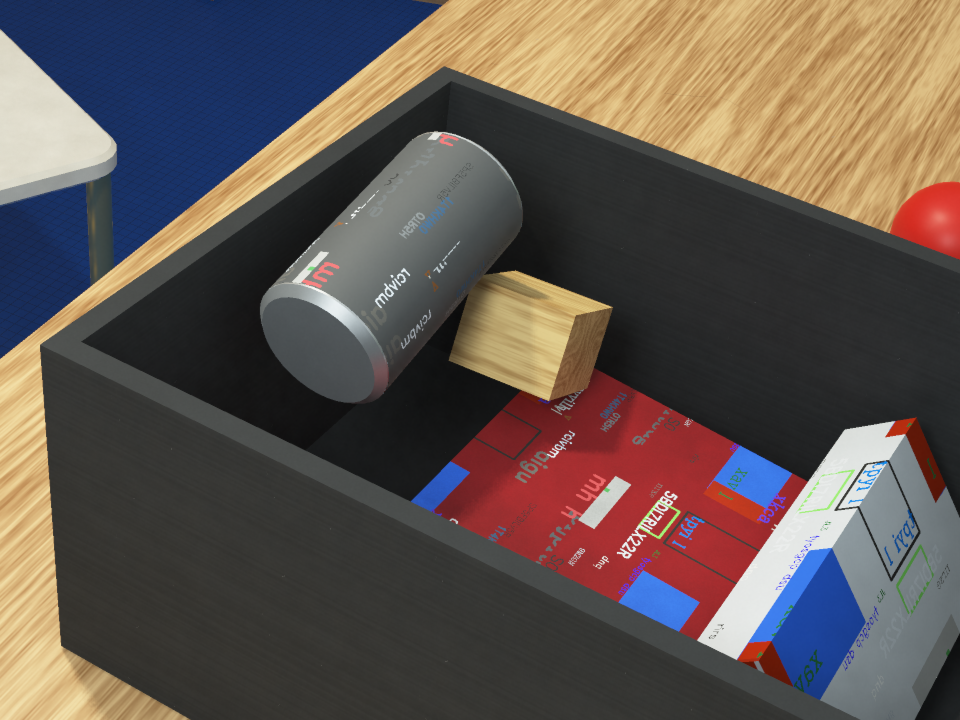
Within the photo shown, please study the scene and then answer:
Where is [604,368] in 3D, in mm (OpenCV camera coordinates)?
(66, 4, 913)

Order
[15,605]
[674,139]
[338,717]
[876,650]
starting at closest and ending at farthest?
[338,717]
[876,650]
[15,605]
[674,139]

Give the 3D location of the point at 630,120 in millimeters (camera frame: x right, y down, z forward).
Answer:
(106, -168, 1210)

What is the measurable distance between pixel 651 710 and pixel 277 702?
184mm

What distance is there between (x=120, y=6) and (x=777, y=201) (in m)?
2.556

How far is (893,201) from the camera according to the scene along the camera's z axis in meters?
1.157

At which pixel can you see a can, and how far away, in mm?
(392, 268), 727 mm

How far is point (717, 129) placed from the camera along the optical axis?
1212mm

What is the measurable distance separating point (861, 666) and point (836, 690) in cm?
2.4

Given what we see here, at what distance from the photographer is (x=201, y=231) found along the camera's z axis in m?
1.047

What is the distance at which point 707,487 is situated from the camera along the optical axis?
801 mm

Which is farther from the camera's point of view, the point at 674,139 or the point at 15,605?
the point at 674,139

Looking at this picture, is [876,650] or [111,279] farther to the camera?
[111,279]

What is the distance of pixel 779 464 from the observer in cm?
88.3

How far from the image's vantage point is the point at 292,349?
744 mm

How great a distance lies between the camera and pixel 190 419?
644 millimetres

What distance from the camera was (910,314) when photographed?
2.624 ft

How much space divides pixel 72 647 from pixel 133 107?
222.3cm
